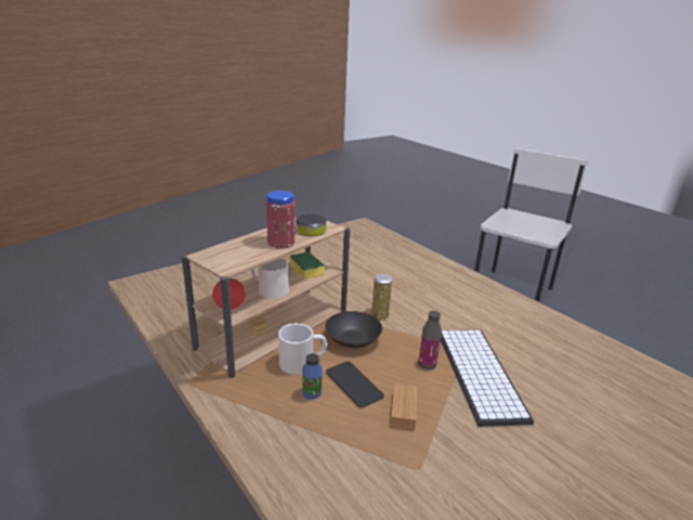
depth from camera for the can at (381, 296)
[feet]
4.6 ft.

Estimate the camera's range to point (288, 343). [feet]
3.9 ft.

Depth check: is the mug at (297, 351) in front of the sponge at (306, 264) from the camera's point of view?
Yes.

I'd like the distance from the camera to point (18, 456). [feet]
6.0 ft.

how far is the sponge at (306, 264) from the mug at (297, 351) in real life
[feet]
0.9 ft.

